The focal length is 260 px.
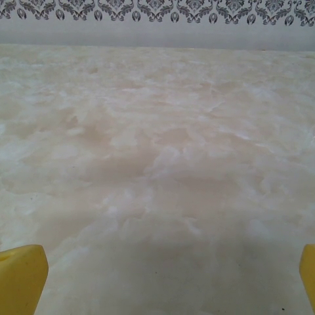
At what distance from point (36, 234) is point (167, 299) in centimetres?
10.7

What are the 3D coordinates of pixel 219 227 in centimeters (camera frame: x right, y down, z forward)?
(4.8, 5.4, 19.5)

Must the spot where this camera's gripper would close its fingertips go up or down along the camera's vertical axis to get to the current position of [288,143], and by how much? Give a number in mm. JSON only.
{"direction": "up", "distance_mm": 50}

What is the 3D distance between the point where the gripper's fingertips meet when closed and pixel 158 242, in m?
0.100

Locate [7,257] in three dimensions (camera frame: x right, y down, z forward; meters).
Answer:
(-0.047, 0.031, 0.082)

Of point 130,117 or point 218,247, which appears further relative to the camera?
point 130,117

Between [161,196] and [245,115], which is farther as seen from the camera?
[245,115]

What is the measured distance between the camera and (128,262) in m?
0.179

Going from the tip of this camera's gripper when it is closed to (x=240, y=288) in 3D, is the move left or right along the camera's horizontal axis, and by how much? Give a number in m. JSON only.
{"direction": "right", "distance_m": 0.048}

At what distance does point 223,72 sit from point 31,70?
0.271m

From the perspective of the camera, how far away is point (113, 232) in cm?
19.5

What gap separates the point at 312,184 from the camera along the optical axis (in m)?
0.220

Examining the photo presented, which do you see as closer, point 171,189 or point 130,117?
point 171,189

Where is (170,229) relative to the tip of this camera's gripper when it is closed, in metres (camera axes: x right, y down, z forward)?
(0.003, 0.019, 0.103)

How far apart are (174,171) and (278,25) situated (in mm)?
327

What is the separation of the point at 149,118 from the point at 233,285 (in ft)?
0.617

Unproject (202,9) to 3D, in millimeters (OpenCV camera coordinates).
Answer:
(69, -227, 392)

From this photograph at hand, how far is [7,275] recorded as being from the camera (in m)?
0.075

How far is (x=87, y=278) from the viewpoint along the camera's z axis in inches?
6.80

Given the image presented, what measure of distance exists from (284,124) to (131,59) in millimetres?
241

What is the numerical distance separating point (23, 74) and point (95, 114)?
0.483 feet

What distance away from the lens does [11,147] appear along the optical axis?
26.3 cm

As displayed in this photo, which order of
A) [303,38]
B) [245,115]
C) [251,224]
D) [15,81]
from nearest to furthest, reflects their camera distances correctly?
1. [251,224]
2. [245,115]
3. [15,81]
4. [303,38]

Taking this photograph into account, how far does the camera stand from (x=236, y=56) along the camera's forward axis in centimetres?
39.9

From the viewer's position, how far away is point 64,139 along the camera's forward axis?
27.0 centimetres

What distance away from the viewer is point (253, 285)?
165mm

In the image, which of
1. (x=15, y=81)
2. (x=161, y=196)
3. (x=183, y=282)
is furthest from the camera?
(x=15, y=81)
